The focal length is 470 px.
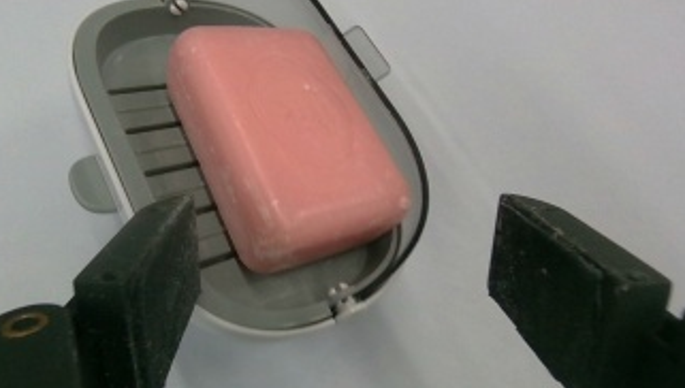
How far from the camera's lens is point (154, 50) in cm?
16.3

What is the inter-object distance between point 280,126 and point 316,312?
5.3 centimetres

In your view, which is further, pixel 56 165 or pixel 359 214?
pixel 56 165

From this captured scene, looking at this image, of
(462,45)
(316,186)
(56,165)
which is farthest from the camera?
(462,45)

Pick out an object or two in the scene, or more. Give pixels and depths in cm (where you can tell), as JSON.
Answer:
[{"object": "soap", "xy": [289, 143], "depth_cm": 12.9}, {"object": "dish", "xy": [97, 84]}]

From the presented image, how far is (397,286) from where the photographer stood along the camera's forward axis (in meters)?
0.174

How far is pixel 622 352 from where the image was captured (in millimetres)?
72

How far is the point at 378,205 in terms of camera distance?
0.129 metres

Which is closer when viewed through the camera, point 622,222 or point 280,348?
point 280,348

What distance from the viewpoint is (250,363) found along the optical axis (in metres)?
0.161

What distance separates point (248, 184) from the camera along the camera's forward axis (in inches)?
4.83

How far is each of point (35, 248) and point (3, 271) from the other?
1.4 centimetres

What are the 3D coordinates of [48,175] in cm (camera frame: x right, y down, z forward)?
(-12.3, -0.8, 18.5)

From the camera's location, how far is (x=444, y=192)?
0.622 ft

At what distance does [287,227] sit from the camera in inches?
4.68

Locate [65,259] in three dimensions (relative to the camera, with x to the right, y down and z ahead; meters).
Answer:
(-0.108, 0.025, 0.172)

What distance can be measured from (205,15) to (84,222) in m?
0.095
